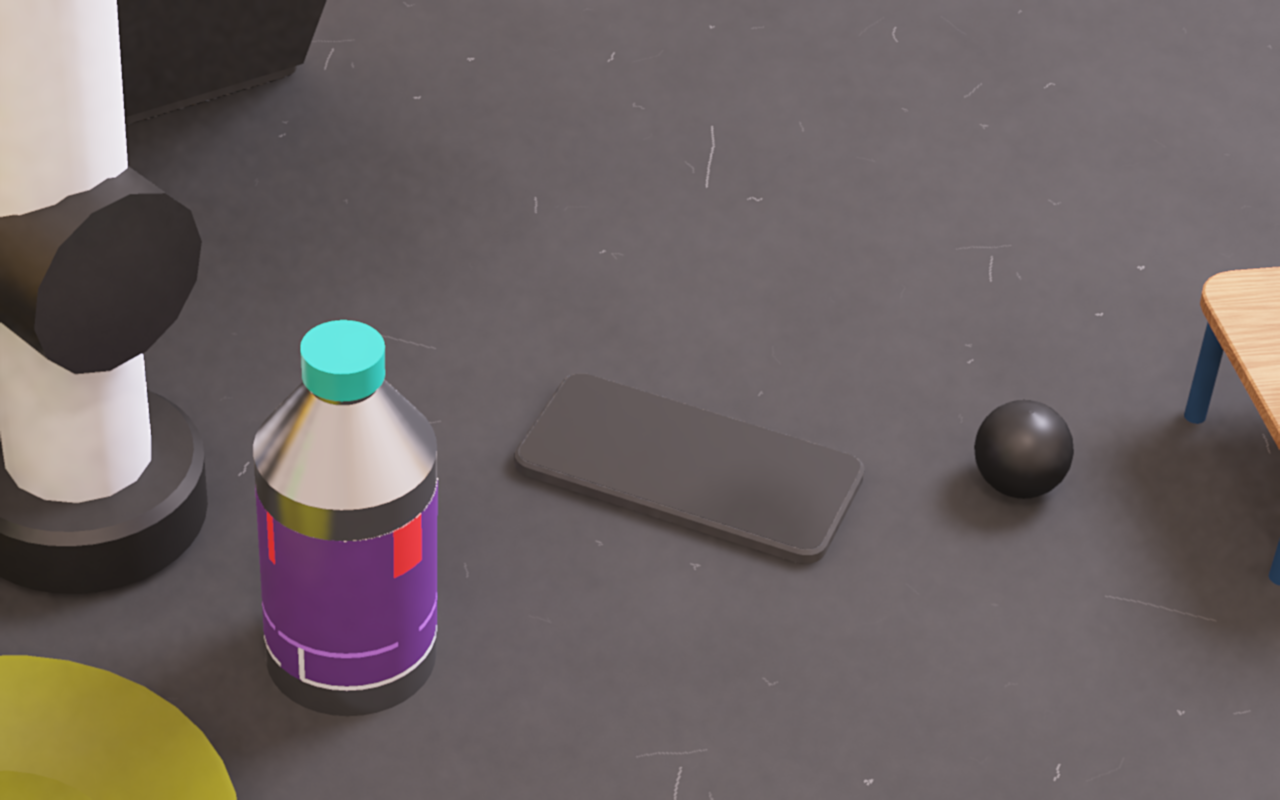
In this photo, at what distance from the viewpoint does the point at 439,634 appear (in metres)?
1.043

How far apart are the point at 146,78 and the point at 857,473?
41.4cm

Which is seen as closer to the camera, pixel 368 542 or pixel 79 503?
pixel 368 542

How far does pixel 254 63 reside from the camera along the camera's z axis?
1308mm

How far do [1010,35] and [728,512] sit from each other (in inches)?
16.96

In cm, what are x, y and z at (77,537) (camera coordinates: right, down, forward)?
(-22.4, 5.5, 102.7)

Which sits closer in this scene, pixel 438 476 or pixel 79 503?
pixel 79 503

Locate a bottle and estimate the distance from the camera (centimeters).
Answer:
[347, 531], 94.2 centimeters

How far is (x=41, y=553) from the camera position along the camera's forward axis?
3.378ft

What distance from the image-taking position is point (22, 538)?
3.371ft

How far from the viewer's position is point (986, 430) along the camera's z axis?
1.107 m

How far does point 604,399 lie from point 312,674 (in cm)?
21.6

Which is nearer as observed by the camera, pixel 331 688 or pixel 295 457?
pixel 295 457

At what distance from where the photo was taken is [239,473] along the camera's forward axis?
1.109 metres

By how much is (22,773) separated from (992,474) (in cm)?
42.1

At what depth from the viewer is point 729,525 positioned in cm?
108.9

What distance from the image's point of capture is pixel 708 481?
110.9cm

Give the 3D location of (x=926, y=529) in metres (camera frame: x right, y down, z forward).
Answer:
(0.123, 0.056, 1.106)
